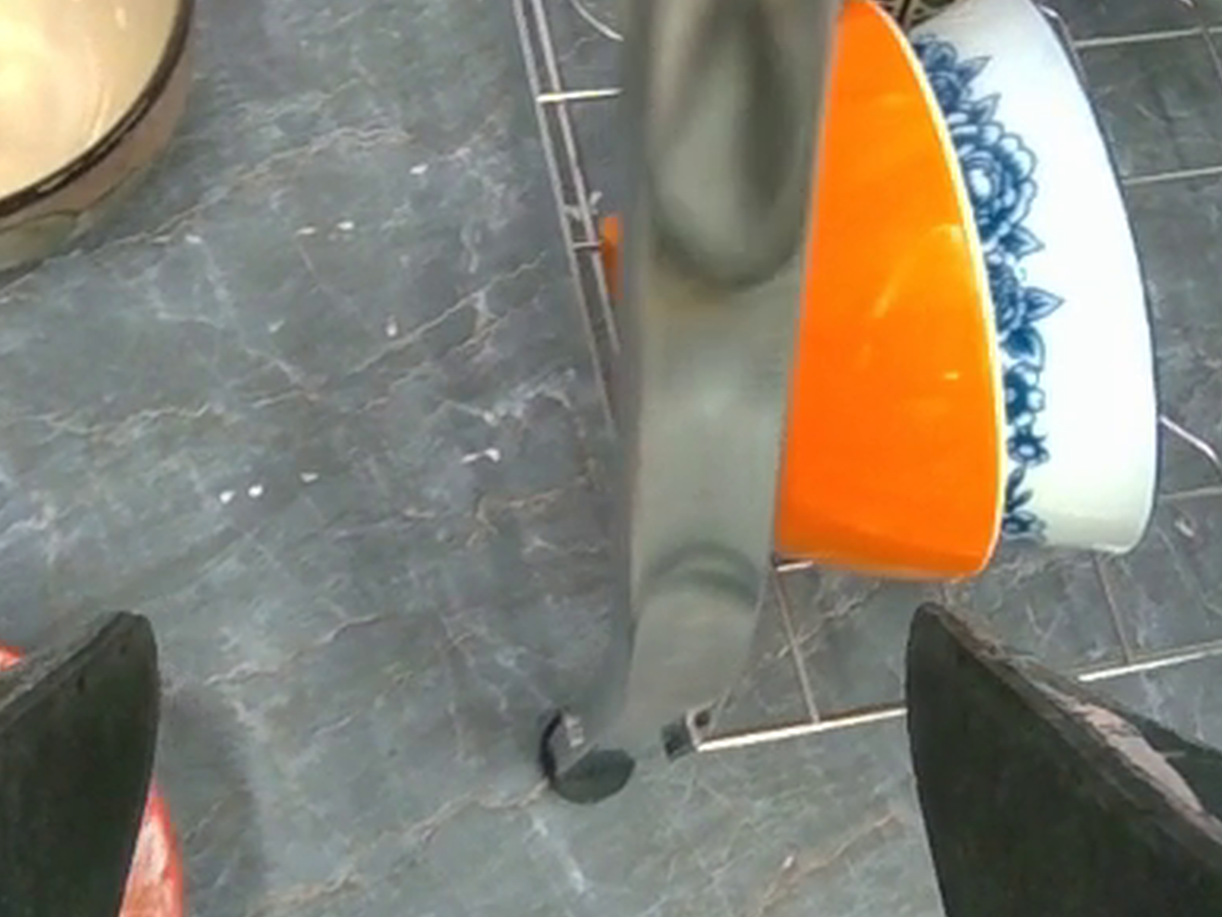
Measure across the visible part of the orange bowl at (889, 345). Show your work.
Real size ≈ 8.8 cm
Opposite edges: (882, 575), (930, 93)
Size in pixels = √((930 - 882)² + (575 - 93)²) = 484 px
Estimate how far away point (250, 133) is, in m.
0.374
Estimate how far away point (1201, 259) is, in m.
0.390
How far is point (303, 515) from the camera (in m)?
0.344
